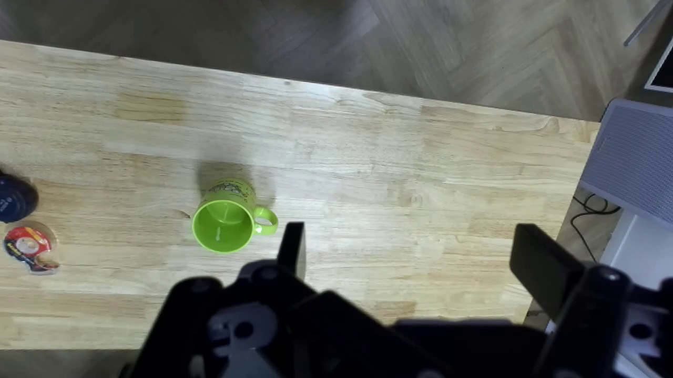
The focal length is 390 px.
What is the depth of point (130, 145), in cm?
57.6
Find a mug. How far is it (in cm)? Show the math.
Pixel: (223, 223)
Edge pixels: (206, 192), (248, 242)
Span in pixels = sqrt((248 - 206)**2 + (242 - 192)**2) = 65 px
Real span ~ 9.4 cm
Depth = focal length * real span / span in pixels = 390 * 9.4 / 65 = 56.4 cm
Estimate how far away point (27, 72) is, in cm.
52.1
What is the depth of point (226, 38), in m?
1.17
